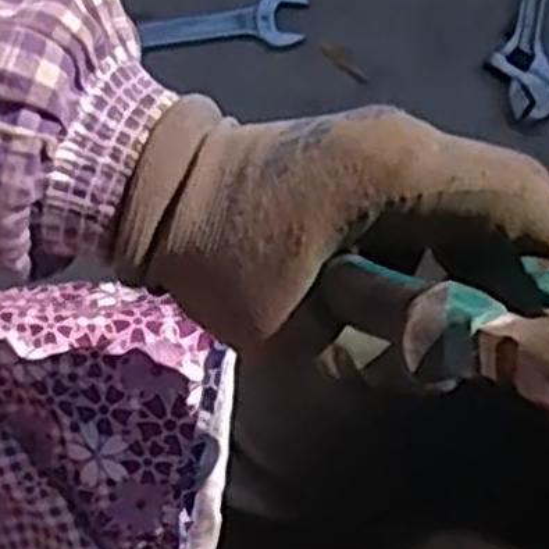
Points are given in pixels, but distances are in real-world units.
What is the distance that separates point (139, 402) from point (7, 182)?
0.581 ft

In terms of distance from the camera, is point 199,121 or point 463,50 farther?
point 463,50

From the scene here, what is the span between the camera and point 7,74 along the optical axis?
0.981 feet

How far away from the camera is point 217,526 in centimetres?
45.6

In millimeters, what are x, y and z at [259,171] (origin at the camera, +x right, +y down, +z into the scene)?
(-5, -31, 307)

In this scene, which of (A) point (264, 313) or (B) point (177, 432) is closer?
(A) point (264, 313)

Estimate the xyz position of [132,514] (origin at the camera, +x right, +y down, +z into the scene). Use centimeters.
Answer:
(-6.4, 10.9, 45.4)

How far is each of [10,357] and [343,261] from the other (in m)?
0.21

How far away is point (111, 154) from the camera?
1.043 feet

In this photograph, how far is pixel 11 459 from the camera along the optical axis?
43.6 centimetres

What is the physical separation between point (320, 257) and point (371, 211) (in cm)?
2.1

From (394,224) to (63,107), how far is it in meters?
0.10

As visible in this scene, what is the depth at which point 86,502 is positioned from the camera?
1.470 feet

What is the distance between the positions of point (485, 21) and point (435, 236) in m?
0.78

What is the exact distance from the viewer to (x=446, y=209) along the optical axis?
29.7cm

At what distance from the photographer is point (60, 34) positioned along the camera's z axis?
1.012 feet

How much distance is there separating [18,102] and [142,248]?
2.24 inches

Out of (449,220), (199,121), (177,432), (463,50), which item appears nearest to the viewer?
(449,220)

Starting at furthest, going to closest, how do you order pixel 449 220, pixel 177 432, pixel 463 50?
pixel 463 50 > pixel 177 432 > pixel 449 220

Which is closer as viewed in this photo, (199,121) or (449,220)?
(449,220)

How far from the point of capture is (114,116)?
0.32 m

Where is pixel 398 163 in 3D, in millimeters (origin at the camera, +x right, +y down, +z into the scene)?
(36, -32, 297)

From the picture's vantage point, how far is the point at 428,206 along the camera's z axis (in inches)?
11.71
